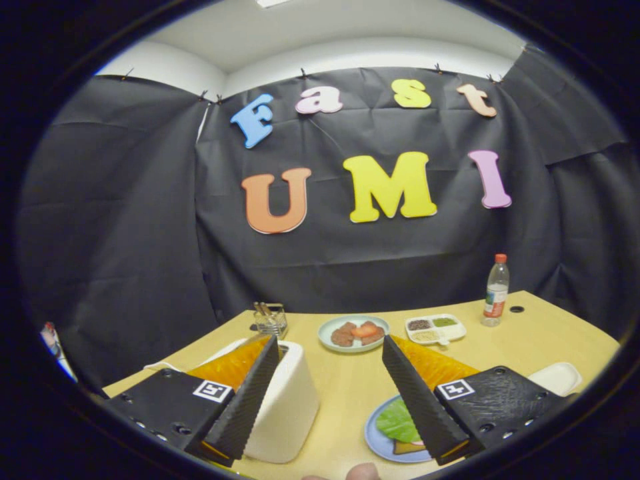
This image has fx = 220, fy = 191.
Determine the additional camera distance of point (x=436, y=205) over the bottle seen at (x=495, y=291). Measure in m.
0.365 m
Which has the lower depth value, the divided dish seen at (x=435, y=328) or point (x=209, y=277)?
the divided dish seen at (x=435, y=328)
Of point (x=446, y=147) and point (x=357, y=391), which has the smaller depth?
point (x=357, y=391)
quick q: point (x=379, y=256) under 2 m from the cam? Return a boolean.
true
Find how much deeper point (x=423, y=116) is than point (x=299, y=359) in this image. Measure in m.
0.517 m
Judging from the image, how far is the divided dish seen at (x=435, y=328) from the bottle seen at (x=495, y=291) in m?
0.213 m
